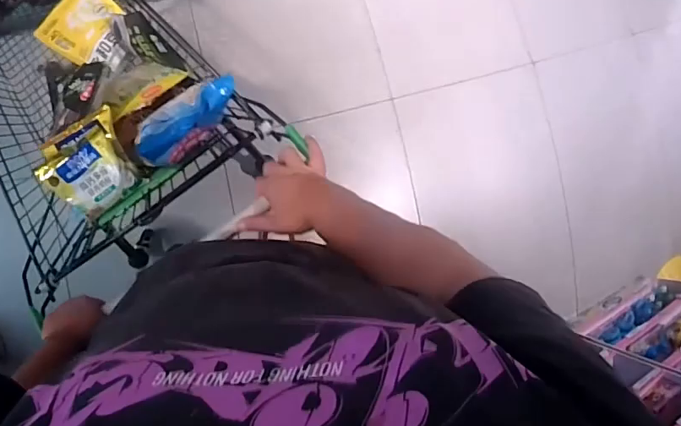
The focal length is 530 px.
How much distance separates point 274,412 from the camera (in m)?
0.290

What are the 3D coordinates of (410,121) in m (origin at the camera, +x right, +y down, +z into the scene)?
(0.244, -0.298, 1.780)

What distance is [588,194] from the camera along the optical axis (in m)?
1.862

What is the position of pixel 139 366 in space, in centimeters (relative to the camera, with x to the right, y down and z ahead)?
(-12.6, 10.8, 32.6)

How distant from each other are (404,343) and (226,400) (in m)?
0.116

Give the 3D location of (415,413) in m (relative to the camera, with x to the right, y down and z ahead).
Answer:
(0.050, 0.114, 0.285)

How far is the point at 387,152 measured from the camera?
1792 millimetres

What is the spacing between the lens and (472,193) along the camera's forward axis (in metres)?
1.871

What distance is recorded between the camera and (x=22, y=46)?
1.139 m

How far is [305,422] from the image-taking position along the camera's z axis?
282 millimetres

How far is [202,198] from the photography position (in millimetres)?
1661

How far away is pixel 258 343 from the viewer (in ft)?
1.150

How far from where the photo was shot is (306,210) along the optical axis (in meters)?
0.711
